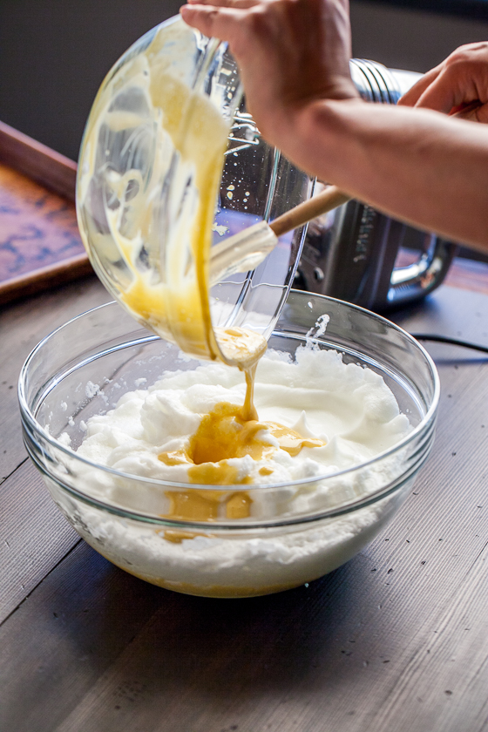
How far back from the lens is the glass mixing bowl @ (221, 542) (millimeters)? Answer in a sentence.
Along the camera's viewing axis, the glass mixing bowl @ (221, 542) is 619 mm out.
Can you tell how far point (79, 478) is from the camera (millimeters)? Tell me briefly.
Point (79, 478) has a depth from the camera of 629 mm.
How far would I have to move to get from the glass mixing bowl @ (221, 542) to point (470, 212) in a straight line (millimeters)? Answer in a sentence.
The actual distance between the glass mixing bowl @ (221, 542) and point (470, 212) is close to 238 mm.
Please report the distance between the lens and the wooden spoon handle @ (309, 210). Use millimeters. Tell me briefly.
The depth of the wooden spoon handle @ (309, 210) is 687 mm.
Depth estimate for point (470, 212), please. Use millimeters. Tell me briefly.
The scene depth at point (470, 212) is 536 mm.
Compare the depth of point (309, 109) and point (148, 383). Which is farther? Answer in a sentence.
Ranking point (309, 109) and point (148, 383) by depth, the farther comes out as point (148, 383).
